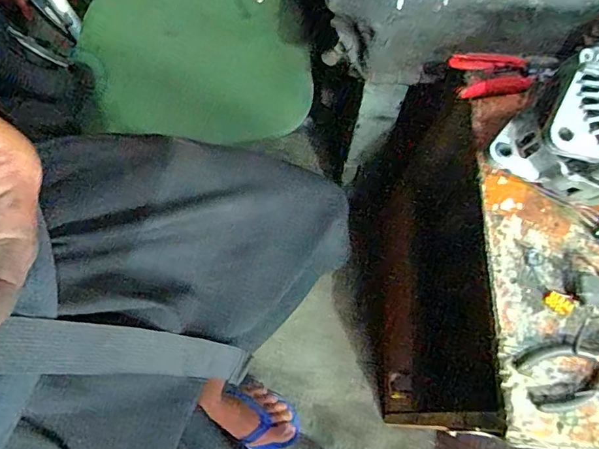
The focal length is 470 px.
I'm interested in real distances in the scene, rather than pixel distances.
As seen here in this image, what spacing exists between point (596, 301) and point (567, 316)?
0.03m

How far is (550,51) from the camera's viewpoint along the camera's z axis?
57.5 cm

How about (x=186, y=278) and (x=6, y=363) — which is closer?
(x=6, y=363)

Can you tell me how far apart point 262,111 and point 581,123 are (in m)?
0.49

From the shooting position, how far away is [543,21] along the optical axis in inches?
22.29

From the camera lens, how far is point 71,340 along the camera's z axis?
0.946 feet

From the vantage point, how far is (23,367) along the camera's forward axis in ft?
0.87

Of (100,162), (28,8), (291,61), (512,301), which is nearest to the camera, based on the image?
(100,162)

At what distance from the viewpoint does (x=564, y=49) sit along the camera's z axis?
0.57m

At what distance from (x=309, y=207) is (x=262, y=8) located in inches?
19.49

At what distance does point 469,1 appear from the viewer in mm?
564

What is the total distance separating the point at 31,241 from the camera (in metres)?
0.20

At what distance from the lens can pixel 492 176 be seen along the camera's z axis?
21.40 inches

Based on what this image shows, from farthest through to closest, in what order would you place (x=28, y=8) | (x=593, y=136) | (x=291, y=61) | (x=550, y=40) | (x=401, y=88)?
(x=28, y=8) → (x=291, y=61) → (x=401, y=88) → (x=550, y=40) → (x=593, y=136)

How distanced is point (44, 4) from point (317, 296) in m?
0.93

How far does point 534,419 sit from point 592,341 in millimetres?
97

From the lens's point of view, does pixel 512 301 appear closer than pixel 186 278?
No

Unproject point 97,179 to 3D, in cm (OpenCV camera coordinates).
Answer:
(-16.0, -3.6, 35.6)

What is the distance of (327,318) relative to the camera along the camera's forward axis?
37.61 inches

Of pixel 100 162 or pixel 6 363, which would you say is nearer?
pixel 6 363

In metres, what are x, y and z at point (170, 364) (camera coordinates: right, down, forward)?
(-0.099, 0.107, 0.353)

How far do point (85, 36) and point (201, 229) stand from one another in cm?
62.6

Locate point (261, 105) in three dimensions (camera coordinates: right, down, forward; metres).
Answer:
(-0.066, -0.203, 0.793)
